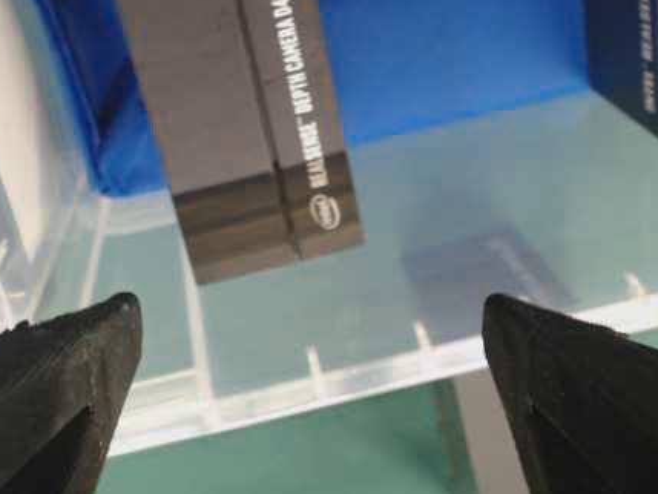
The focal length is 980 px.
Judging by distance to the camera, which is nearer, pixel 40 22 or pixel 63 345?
pixel 63 345

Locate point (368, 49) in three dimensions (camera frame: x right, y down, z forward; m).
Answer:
(0.015, -0.073, 0.364)

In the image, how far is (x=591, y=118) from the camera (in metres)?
0.368

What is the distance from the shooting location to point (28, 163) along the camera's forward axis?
0.906 ft

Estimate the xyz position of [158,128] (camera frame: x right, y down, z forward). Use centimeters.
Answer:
(-4.7, -3.3, 27.0)

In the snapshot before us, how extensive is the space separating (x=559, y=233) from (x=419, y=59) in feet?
0.325

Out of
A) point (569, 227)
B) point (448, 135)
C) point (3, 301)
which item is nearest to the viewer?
point (3, 301)

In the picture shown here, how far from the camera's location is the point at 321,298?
293 mm

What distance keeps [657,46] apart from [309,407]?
0.523 feet

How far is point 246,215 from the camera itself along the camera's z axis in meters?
0.285

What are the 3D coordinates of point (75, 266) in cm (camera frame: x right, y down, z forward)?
(-8.3, 0.6, 31.7)

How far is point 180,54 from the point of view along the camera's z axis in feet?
0.862

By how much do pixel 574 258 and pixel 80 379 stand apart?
19.1 centimetres

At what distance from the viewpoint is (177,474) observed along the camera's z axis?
464 millimetres

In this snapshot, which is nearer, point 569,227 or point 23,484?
point 23,484

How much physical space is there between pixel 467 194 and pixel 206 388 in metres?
0.124

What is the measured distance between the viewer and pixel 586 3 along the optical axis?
363mm

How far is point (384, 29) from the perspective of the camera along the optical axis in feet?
1.187

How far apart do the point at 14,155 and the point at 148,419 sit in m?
0.080

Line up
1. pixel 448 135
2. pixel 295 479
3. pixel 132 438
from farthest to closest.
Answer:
1. pixel 295 479
2. pixel 448 135
3. pixel 132 438

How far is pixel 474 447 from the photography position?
358mm

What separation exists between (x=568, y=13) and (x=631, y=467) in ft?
0.966

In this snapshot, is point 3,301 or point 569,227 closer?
point 3,301
